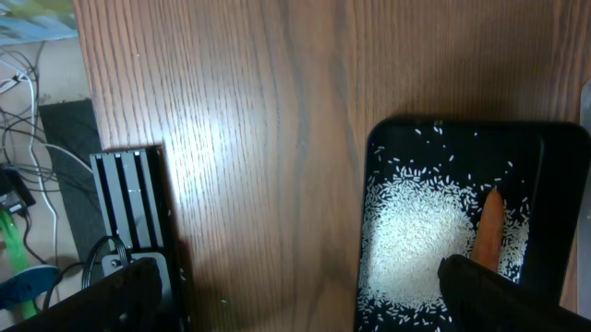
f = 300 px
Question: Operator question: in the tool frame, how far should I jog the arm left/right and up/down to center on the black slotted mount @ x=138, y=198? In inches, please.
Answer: left: 6.4 inches, then down: 3.6 inches

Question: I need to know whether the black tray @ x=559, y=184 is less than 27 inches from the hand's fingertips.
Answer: yep

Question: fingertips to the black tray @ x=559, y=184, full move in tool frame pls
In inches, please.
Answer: right: 9.5 inches, then down: 2.5 inches, then forward: 6.6 inches

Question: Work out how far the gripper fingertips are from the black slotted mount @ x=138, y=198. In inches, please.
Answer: 10.4 inches

